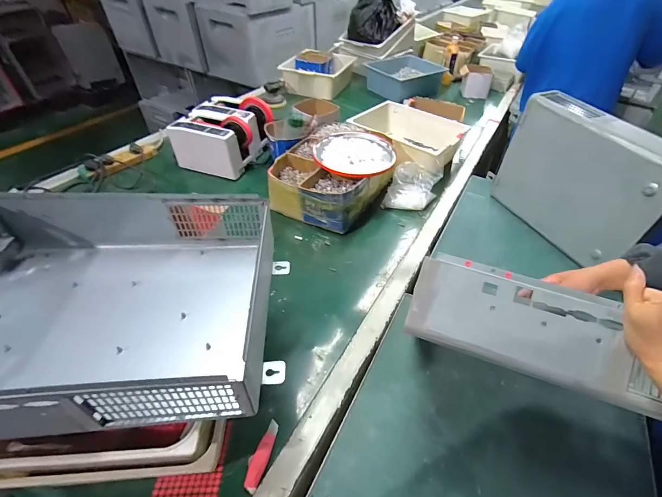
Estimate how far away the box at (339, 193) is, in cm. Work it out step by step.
Edge pixels: (267, 173), (393, 173)
True span ≈ 38.2 cm
Span in the image = 393 − 267 = 126 px
Focal length ≈ 330 px
Distance from the camera = focal length × true span ÷ span in the image = 330 × 38.2 ÷ 126 = 100.0 cm
